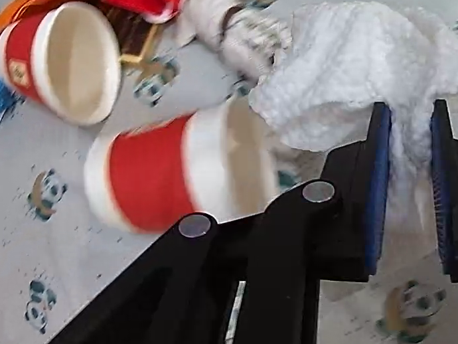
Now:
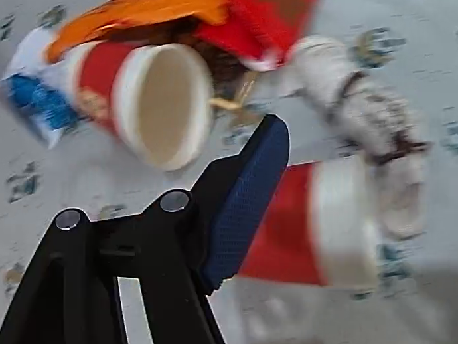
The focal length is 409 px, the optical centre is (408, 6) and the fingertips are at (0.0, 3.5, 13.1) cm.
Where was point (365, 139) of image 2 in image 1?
[252, 70]
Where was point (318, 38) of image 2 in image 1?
out of view
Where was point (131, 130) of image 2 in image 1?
[49, 90]
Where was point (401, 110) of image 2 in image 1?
[277, 34]
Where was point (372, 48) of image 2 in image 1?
out of view
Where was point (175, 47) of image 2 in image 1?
[76, 6]
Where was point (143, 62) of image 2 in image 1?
[50, 23]
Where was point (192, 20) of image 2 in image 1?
out of view
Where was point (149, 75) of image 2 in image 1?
[54, 31]
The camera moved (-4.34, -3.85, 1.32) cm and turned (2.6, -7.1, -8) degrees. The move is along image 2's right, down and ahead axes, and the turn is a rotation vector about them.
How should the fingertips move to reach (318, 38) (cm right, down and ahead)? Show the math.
In image 1: out of view, so can't triangulate
Depth by eye ≈ 23.4 cm
Right of the camera = (x − centre x) × depth / focal length = (318 − 408) × 23.4 / 409 = -5.1 cm
Down from the camera = (y − centre y) × depth / focal length = (38 − 6) × 23.4 / 409 = 1.8 cm
Offset = (right, down, depth) − fingertips = (-5.1, 1.8, 23.4) − (0.0, 3.5, 13.1) = (-5.1, -1.7, 10.3) cm
Is that point where the fingertips would close? no
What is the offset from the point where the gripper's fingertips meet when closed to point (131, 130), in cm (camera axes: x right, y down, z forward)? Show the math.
In image 1: (49, 90)
Lens distortion: too large to triangulate
Depth by eye ≈ 16.3 cm
Right of the camera ≈ -13.9 cm
Down from the camera ≈ 6.2 cm
Offset = (right, down, depth) − fingertips = (-13.9, 6.2, 16.3) − (0.0, 3.5, 13.1) = (-13.9, 2.7, 3.2) cm
Is that point where the fingertips would close? no
